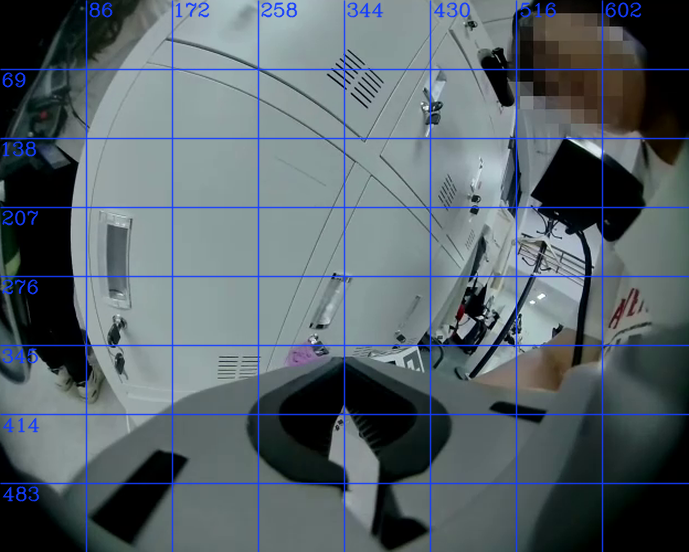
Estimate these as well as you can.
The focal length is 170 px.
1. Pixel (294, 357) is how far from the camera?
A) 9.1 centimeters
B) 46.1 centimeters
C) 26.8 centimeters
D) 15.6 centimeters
C
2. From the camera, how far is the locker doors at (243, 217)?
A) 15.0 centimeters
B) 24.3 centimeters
A
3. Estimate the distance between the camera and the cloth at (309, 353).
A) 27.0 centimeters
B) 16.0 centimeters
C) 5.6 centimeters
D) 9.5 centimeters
A
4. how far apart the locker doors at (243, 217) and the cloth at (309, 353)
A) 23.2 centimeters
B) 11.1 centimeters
A
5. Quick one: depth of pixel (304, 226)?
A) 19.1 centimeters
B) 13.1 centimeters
A
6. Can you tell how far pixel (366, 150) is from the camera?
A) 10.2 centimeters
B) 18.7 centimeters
B
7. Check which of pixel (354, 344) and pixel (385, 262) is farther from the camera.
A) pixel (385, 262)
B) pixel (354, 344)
B
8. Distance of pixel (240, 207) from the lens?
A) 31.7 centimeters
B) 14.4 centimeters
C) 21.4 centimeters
B
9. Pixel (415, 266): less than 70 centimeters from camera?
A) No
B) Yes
B
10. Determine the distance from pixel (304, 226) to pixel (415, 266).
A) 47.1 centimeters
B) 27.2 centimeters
B
